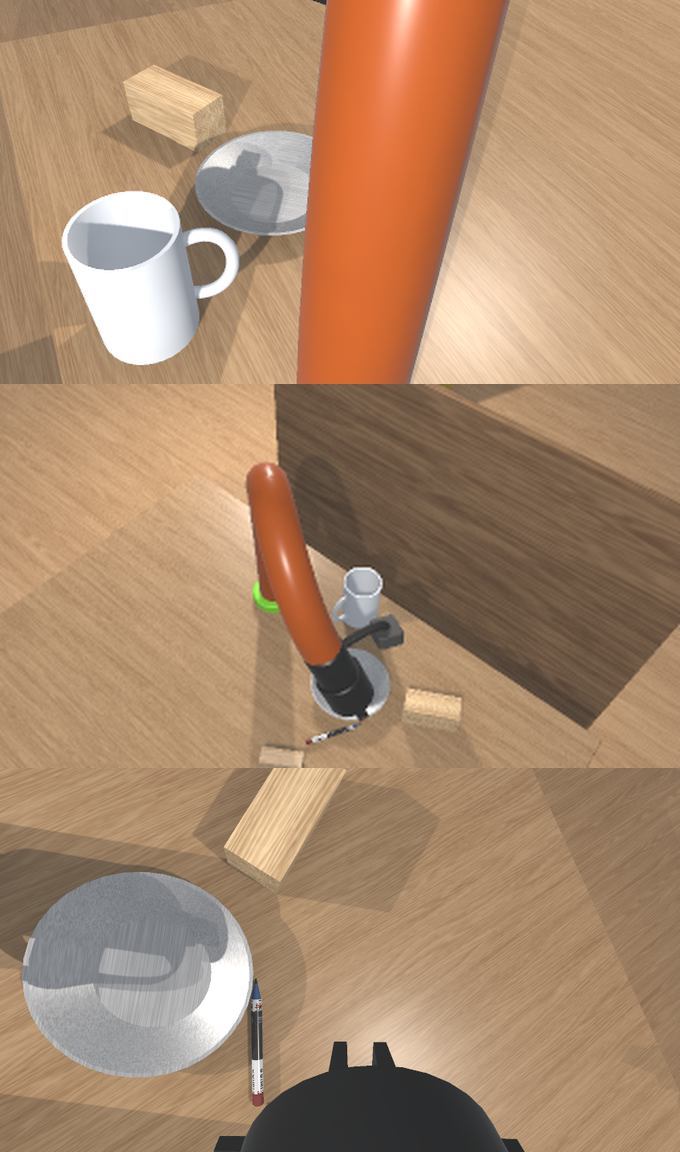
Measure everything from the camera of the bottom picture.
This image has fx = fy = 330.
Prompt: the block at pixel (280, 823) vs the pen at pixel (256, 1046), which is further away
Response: pen

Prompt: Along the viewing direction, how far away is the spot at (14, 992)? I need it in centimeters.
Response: 23.8

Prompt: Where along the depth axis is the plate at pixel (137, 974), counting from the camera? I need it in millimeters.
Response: 254

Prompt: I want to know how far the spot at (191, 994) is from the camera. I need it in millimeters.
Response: 264

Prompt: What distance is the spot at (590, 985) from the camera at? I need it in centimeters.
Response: 37.5

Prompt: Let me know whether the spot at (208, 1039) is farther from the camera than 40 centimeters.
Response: no

